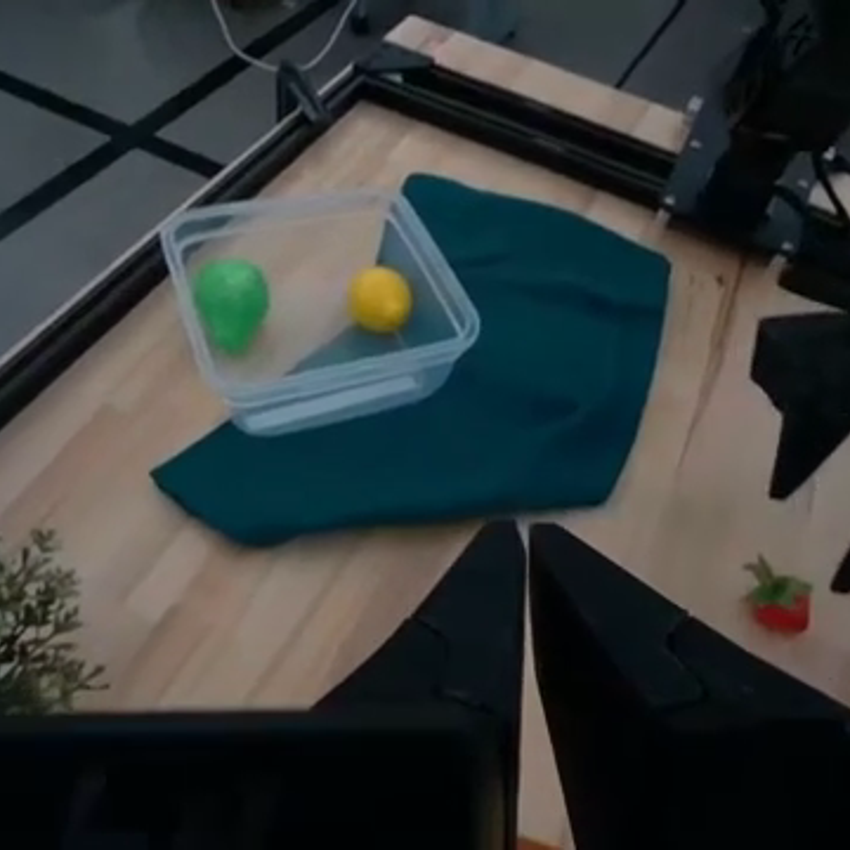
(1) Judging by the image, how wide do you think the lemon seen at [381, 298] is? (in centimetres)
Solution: approximately 4.4 cm
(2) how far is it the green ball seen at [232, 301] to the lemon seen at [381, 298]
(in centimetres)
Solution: approximately 9.9 cm
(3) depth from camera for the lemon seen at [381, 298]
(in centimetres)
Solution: approximately 52.6 cm
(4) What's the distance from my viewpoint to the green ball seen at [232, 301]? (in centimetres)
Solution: approximately 50.3 cm
